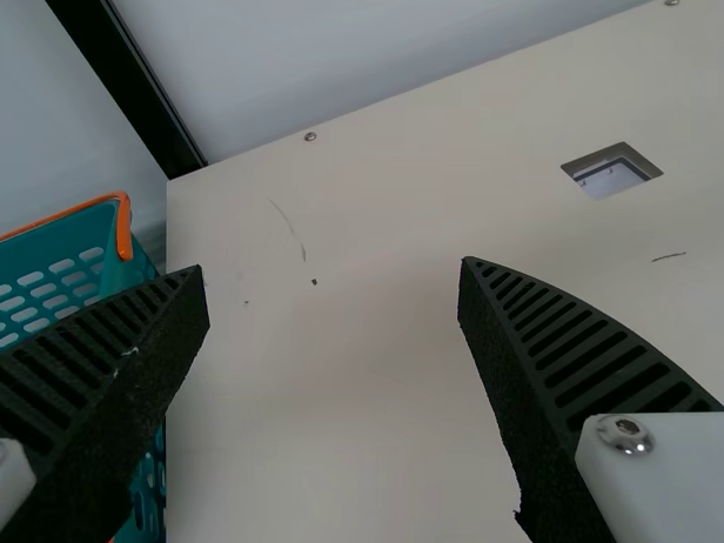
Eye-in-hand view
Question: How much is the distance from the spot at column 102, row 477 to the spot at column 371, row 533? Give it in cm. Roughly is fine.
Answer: A straight line from the spot at column 102, row 477 to the spot at column 371, row 533 would be 21 cm long.

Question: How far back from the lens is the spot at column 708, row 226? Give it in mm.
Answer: The spot at column 708, row 226 lies at roughly 322 mm from the camera.

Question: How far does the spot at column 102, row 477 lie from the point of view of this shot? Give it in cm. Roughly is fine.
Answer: The estimated depth of the spot at column 102, row 477 from the camera is 8 cm.

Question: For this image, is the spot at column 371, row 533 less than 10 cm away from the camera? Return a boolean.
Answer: False

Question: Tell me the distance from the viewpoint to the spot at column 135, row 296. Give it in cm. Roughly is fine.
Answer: The spot at column 135, row 296 has a depth from the camera of 11 cm.

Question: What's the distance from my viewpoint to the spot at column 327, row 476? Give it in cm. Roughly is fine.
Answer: The camera sees the spot at column 327, row 476 at a depth of 28 cm.

